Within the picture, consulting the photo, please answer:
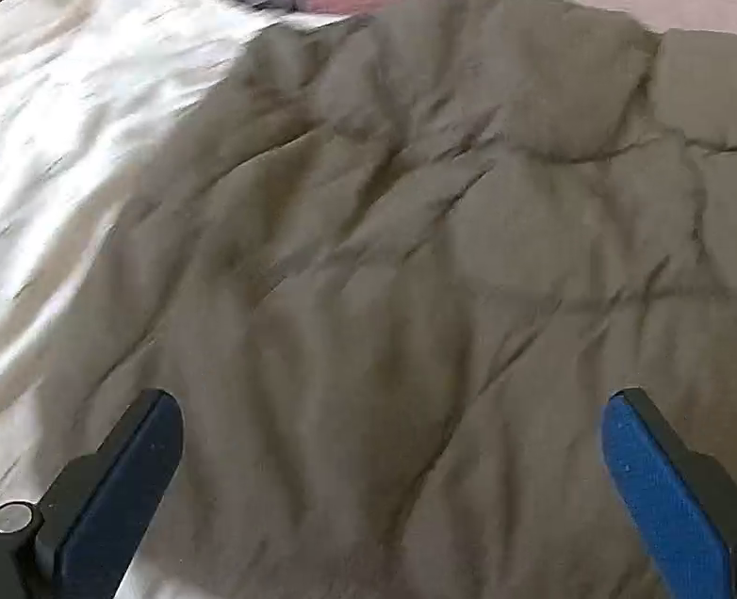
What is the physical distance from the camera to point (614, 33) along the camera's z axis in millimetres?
243

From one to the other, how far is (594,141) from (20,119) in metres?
0.402

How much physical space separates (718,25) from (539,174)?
1.129 ft

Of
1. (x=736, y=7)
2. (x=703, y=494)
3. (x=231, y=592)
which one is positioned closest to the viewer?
(x=703, y=494)

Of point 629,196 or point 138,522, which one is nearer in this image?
point 138,522

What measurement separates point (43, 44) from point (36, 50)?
0.011m

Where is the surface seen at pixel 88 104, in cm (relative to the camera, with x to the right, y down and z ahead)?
(-21.4, -14.2, 38.3)

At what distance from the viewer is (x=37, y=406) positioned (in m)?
0.224

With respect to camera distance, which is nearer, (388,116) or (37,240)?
(388,116)

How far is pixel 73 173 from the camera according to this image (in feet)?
1.099

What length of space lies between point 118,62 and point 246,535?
0.397 metres

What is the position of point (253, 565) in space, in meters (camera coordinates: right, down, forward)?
(-0.036, 0.083, 0.165)

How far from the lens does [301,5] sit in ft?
1.616

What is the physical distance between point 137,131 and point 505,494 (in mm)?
333

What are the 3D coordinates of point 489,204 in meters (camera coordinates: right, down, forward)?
(0.046, -0.036, 0.216)

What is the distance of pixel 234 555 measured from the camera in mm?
166

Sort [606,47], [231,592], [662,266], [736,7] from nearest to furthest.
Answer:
[231,592] → [662,266] → [606,47] → [736,7]

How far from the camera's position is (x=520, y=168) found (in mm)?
222

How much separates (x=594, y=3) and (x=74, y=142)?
0.416 meters

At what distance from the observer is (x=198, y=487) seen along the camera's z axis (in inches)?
7.04

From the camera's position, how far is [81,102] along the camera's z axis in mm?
384

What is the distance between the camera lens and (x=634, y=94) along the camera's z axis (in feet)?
0.770

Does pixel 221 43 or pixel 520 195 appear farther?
pixel 221 43
